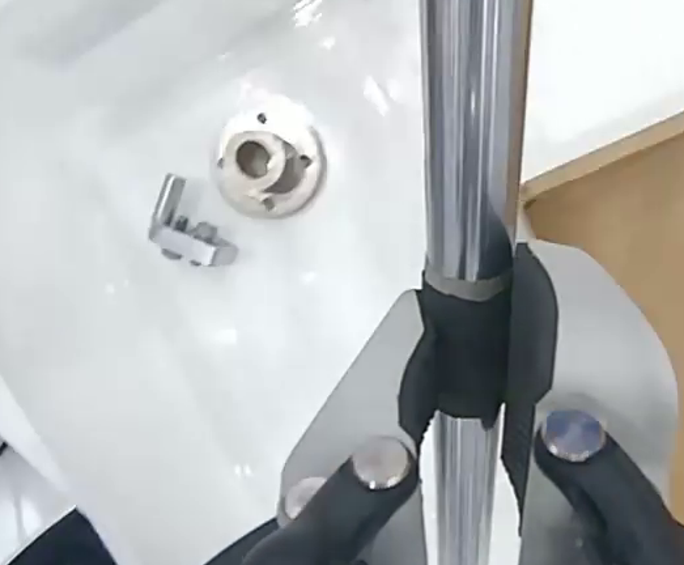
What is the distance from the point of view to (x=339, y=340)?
35.0 centimetres

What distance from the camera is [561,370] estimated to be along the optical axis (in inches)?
3.53

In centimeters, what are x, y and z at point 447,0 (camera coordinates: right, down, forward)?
(1.4, -3.9, 8.5)

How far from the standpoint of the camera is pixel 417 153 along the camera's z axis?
0.325 meters

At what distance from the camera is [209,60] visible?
13.41 inches

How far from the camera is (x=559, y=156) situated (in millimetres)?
307

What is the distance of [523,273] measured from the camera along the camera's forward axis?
0.351 feet

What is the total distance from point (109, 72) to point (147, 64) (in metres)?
0.018

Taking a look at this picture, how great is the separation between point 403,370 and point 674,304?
0.836 feet

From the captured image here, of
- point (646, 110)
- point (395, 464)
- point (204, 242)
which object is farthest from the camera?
point (204, 242)

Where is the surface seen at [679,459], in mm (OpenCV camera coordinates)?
(178, 101, 312)

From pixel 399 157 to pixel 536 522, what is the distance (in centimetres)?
26.1

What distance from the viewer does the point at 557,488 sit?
79 millimetres

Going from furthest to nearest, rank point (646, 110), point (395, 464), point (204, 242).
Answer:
point (204, 242)
point (646, 110)
point (395, 464)

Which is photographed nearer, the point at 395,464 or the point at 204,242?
the point at 395,464

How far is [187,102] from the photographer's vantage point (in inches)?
13.70

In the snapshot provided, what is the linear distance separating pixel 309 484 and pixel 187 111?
29.5 cm

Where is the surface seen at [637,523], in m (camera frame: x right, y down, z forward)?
(0.034, 0.030, 0.070)

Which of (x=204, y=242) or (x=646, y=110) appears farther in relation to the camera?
(x=204, y=242)

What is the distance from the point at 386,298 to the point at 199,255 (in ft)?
0.316

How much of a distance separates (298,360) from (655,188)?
0.212 metres

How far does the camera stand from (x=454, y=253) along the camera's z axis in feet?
0.361
